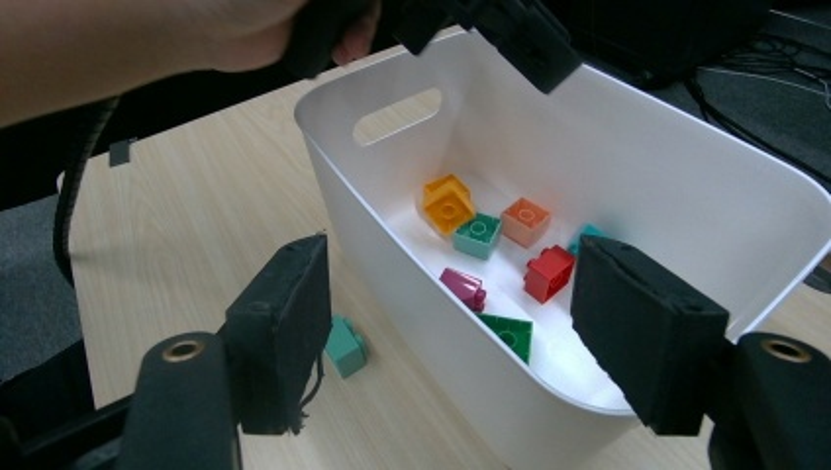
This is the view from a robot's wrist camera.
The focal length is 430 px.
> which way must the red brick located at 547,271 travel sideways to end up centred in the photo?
left
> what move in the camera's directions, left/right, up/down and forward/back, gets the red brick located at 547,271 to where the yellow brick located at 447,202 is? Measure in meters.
0.067 m left, 0.055 m up, 0.064 m forward
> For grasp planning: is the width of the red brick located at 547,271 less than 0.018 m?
no
